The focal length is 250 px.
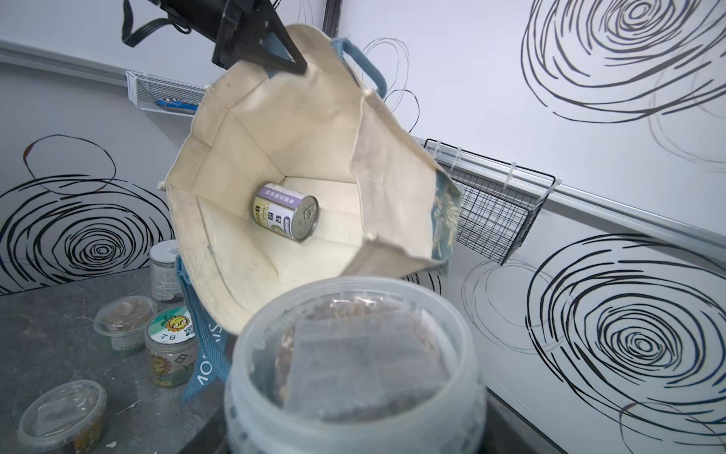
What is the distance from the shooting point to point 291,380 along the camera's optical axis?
0.070 metres

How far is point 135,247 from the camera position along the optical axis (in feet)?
2.099

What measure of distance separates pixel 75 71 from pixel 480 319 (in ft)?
3.032

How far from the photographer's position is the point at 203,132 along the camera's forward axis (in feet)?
1.019

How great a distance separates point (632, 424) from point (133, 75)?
3.465 feet

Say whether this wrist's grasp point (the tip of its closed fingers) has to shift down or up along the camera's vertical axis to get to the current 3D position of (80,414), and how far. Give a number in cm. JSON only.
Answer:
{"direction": "down", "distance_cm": 15.7}

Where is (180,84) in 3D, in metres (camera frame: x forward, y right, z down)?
(0.518, -0.359, -0.269)

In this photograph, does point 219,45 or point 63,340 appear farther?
point 63,340

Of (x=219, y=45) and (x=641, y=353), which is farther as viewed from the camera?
(x=641, y=353)

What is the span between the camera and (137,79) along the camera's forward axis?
468 millimetres

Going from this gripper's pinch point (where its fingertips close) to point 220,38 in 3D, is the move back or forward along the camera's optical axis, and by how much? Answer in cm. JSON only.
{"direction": "forward", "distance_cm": 17.8}

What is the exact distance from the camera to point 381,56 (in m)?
0.684

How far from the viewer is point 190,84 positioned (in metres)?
0.537

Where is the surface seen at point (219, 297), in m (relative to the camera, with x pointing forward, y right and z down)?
(0.278, -0.149, 0.073)

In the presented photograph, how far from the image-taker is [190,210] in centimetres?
30.7

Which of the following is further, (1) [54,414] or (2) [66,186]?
(2) [66,186]

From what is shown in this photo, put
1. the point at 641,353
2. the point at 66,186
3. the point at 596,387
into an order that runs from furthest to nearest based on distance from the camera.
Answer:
the point at 66,186 → the point at 596,387 → the point at 641,353

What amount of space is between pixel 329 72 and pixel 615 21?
1.494 ft

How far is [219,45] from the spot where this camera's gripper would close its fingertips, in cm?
33.8

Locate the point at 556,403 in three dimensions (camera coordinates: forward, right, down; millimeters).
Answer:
(504, 401, 329)

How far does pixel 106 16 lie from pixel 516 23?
0.754 meters

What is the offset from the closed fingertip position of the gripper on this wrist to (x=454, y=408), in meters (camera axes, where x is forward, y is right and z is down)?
(-0.032, 0.024, -0.008)

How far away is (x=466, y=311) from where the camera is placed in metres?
0.613

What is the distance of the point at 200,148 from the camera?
0.314m

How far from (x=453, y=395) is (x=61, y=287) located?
755 mm

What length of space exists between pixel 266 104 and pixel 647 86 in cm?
56.0

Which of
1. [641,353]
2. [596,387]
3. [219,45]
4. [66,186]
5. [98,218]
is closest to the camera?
[219,45]
